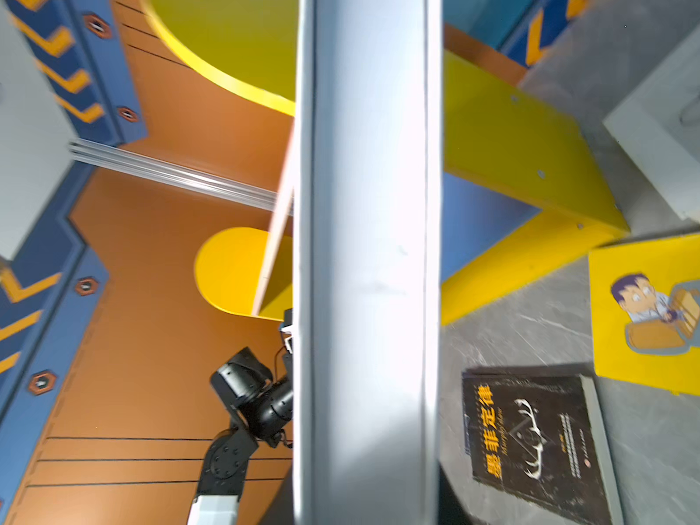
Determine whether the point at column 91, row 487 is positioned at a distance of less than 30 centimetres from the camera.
no
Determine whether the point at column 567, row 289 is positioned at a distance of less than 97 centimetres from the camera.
yes
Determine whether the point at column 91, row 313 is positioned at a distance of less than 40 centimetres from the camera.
no
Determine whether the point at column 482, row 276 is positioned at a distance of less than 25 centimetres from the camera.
no
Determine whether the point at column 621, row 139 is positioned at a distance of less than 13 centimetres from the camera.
no
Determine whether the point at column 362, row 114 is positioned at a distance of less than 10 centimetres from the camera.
yes
